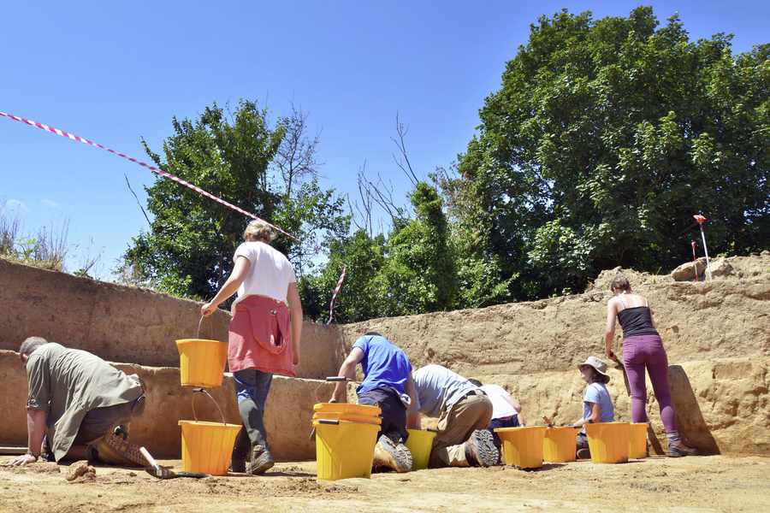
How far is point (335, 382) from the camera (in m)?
4.027
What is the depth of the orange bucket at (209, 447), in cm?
349.2
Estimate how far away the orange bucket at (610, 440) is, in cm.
458.6
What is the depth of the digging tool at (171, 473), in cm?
323.4
